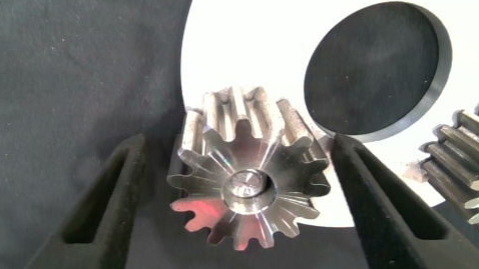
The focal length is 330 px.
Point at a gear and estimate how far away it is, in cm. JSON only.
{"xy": [250, 149], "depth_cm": 9.7}
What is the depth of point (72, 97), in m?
0.126
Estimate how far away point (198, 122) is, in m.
0.112
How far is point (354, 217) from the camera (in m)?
0.104
